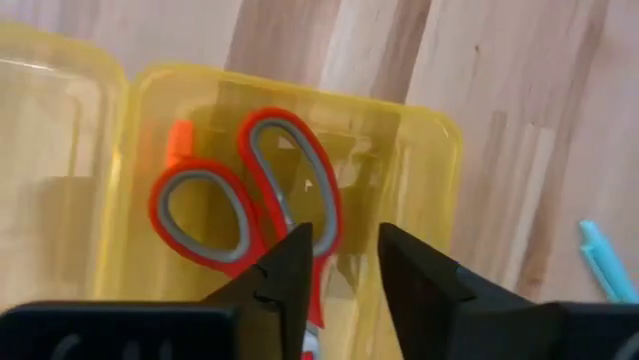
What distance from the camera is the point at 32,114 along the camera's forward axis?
0.140 m

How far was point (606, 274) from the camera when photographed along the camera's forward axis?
0.185 metres

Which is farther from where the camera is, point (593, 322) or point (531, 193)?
point (531, 193)

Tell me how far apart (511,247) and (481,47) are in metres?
0.111

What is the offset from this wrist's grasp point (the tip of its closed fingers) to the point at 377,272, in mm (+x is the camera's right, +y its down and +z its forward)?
(19, 27, 57)

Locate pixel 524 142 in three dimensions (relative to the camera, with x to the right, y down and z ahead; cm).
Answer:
(11.3, -2.2, 17.9)

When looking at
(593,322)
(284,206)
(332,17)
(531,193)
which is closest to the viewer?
(593,322)

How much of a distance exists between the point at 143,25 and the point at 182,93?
35 mm

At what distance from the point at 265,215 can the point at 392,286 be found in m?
0.071

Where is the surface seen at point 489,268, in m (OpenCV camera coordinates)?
(0.094, 0.048, 0.179)

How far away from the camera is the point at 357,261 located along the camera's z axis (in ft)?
0.541

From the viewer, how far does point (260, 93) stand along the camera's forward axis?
15.5 centimetres

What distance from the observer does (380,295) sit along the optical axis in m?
0.167

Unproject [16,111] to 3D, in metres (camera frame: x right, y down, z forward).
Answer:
(-0.132, -0.031, 0.139)

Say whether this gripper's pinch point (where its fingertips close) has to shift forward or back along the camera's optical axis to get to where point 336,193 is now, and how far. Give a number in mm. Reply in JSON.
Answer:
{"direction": "forward", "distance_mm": 35}

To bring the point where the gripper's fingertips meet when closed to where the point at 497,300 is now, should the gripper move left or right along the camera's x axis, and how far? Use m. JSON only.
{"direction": "right", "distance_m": 0.022}

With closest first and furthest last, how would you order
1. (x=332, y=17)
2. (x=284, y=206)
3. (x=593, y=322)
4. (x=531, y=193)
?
(x=593, y=322), (x=284, y=206), (x=332, y=17), (x=531, y=193)

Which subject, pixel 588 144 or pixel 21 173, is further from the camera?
pixel 588 144

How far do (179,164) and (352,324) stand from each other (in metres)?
0.115

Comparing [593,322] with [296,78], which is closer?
[593,322]

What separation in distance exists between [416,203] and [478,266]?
5.2 centimetres

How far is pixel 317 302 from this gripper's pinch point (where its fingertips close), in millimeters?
55

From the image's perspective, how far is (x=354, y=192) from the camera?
0.163 meters

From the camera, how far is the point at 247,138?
0.445ft

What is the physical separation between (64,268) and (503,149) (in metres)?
0.226

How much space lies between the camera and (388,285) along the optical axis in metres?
0.093

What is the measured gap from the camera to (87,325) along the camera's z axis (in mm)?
34
